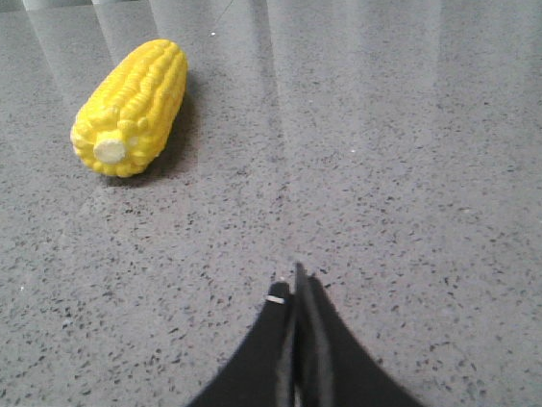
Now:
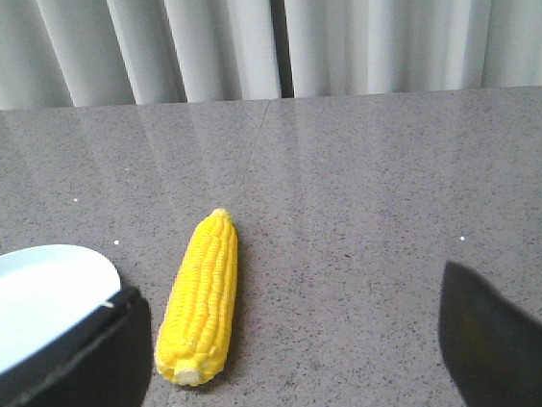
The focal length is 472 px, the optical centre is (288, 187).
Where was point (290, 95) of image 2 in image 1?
out of view
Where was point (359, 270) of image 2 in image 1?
[329, 91]
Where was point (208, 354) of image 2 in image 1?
[134, 123]
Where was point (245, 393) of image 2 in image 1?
[187, 183]
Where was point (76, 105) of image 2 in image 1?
[28, 9]
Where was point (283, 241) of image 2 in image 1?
[244, 78]
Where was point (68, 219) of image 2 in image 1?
[1, 79]
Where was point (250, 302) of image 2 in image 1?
[200, 121]
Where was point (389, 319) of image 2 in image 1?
[362, 121]
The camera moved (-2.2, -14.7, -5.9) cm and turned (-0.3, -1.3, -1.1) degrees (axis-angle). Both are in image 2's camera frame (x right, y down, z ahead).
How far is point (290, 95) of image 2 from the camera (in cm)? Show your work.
In image 1: out of view, so can't triangulate
Depth ≈ 76.5 cm
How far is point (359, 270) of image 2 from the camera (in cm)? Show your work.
In image 1: (329, 91)
Lens distortion: small
Without the rotation = (329, 91) rotated by (0.3, 1.3, 1.1) degrees = (342, 89)
Shift in y = 89 - 270 = -181 px
Pixels from centre = 89 - 187 = -98 px
Depth = (focal length · move down - pixels from centre · move ahead) / shift = (472 · (-14.7) - (-98) · (-5.9)) / (-181) = (-6938.4 - 578.2) / (-181) = -7516.6 / (-181) = 41.5 cm
